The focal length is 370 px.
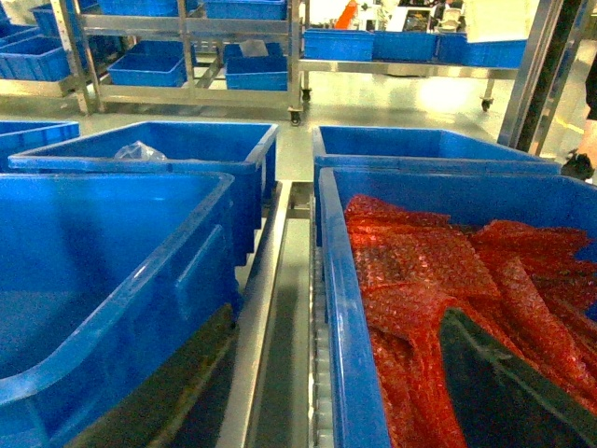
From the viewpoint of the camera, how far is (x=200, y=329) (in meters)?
0.089

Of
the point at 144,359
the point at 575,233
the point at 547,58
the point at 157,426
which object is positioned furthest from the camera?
the point at 547,58

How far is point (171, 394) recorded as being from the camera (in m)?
0.067

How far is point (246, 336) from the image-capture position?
16.53 inches

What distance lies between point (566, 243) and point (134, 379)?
1.574 feet

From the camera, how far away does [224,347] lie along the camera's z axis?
84 millimetres

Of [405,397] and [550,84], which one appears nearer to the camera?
[405,397]

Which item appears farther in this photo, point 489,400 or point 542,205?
point 542,205

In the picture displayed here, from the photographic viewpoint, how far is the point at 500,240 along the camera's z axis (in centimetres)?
44.6

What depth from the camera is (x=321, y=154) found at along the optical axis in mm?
545

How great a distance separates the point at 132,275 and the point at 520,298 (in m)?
0.344

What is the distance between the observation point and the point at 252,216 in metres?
0.595

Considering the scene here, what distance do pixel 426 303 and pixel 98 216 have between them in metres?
0.376

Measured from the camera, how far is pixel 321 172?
0.495 meters

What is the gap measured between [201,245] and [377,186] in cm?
29.8

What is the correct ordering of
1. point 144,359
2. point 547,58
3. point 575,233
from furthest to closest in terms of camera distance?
point 547,58
point 575,233
point 144,359

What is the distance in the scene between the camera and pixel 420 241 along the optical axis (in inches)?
17.40

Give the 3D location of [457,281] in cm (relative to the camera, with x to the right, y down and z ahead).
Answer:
(15.4, 5.1, 38.0)

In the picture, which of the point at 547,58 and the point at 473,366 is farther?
the point at 547,58

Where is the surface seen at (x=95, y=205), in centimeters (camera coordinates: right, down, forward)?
(-24.5, -3.0, 43.4)

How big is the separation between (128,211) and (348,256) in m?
0.298

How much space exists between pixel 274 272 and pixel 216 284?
0.666 ft

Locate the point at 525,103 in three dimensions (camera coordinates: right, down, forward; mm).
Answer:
(444, -260, 753)
